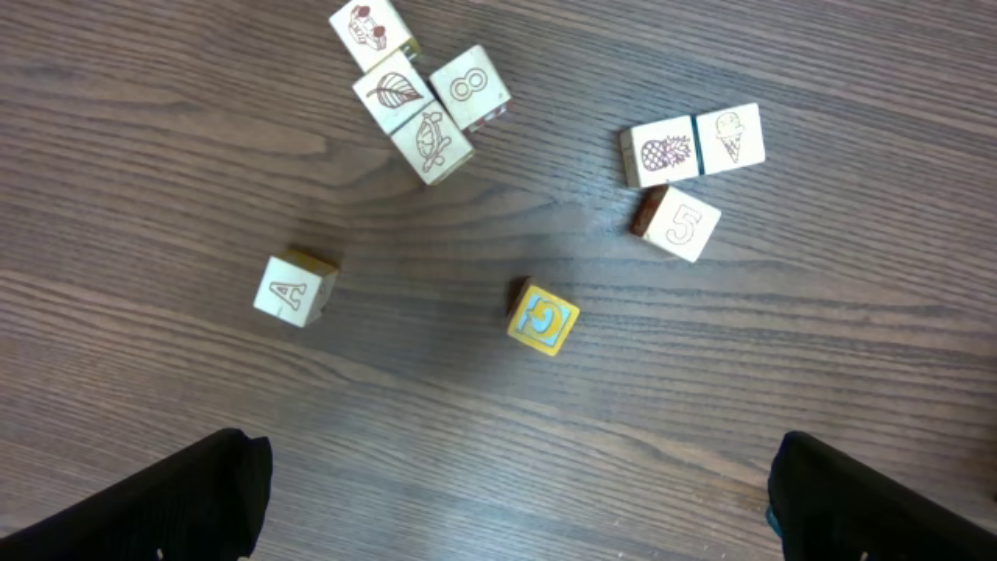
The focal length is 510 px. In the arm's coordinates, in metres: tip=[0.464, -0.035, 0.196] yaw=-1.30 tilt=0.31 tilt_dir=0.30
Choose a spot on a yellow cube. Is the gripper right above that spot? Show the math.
Yellow cube: pixel (546, 314)
Spot straight below the gripper: (501, 288)
Gap right in the picture ≈ 0.023 m
Gap up in the picture ≈ -0.007 m
Picture right, in the arm's axes = (cos(yaw), sin(yaw)) = (cos(-1.30), sin(-1.30)) = (0.267, -0.964)
Picture up, in the arm's axes = (-sin(yaw), cos(yaw)) = (0.964, 0.267)
Move = gap right × picture right + gap up × picture up = 0.023 × (0.267, -0.964) + (-0.007) × (0.964, 0.267) = (-0.001, -0.024) m
New position = tip + move = (0.464, -0.035) + (-0.001, -0.024) = (0.463, -0.059) m
Length of the move = √((-0.001)² + (-0.024)²) = 0.024 m
Lined up (within 0.02 m)? 0.024 ≥ 0.02, so no
